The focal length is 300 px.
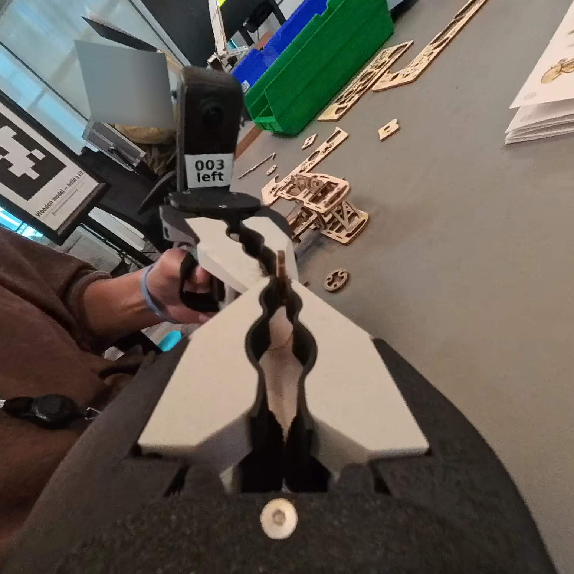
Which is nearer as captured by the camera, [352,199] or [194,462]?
[194,462]

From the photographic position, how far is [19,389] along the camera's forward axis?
0.251 m

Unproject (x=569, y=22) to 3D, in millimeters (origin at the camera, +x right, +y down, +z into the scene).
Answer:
(207, -193, 239)

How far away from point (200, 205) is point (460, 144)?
0.245m

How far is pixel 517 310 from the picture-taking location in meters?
0.169

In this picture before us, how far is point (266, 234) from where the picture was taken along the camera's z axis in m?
0.210

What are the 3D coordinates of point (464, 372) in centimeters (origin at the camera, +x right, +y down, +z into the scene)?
(10.0, 4.9, 16.6)

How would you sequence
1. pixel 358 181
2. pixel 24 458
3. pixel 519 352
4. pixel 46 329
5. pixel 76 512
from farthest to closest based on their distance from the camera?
pixel 358 181 → pixel 46 329 → pixel 24 458 → pixel 519 352 → pixel 76 512

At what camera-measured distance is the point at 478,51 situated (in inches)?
14.71

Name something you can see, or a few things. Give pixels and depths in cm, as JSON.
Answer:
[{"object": "grey table", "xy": [506, 303], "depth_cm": 17.6}]

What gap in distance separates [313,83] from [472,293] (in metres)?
0.583

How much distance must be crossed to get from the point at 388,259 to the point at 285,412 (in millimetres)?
155

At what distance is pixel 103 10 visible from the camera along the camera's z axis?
162.35 inches

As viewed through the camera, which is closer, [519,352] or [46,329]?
[519,352]

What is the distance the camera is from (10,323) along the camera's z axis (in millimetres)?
279

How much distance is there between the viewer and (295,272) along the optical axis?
0.183 metres

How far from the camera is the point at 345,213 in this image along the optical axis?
0.308 metres

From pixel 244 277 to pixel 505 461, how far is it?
0.503 ft
